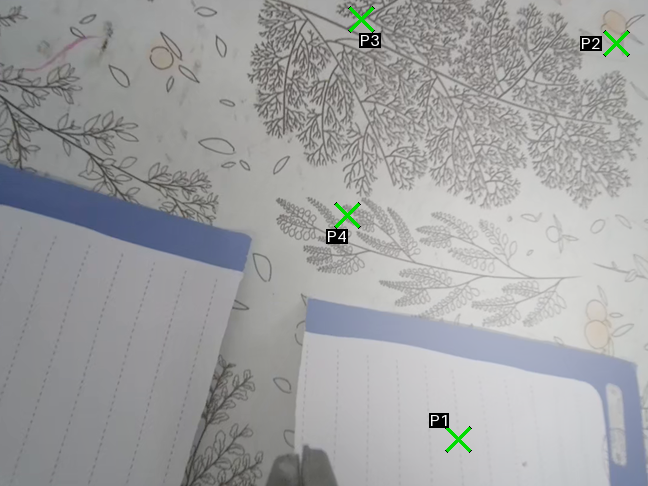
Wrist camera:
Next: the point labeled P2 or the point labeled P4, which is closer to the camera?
The point labeled P4

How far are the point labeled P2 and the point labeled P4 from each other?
0.137 meters

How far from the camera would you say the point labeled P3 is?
0.146 meters

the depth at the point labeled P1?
0.131 meters

